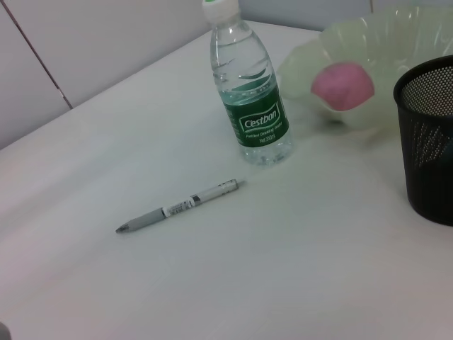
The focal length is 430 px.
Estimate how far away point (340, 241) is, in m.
0.359
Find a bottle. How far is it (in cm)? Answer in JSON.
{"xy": [251, 92], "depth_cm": 41.6}
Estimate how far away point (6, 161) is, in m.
0.711
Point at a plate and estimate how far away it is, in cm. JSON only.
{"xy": [403, 49], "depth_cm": 53.4}
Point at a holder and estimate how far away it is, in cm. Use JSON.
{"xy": [428, 142], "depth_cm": 29.8}
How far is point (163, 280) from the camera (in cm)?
39.1
